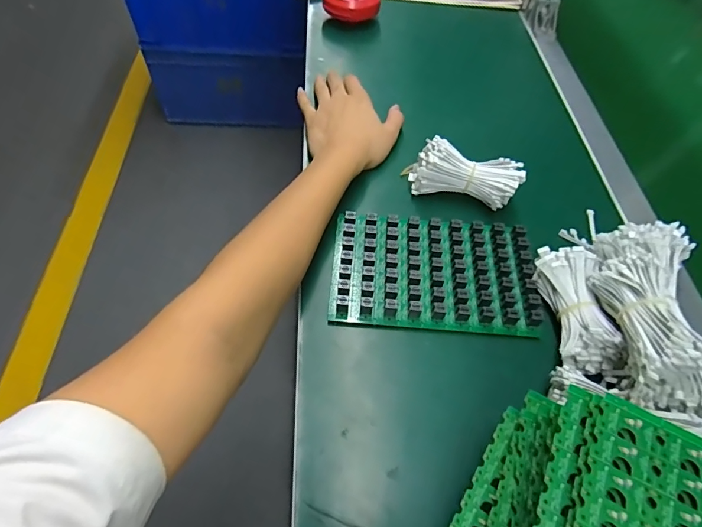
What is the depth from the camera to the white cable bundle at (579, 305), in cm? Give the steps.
Edges: (561, 247), (603, 374)
Real size parallel to the image plane ≈ 11.6 cm
Size in pixels = √((603 - 561)² + (374 - 247)²) = 134 px
Focal length ≈ 420 px
Depth = focal length · real size / size in pixels = 420 · 11.6 / 134 = 36.4 cm
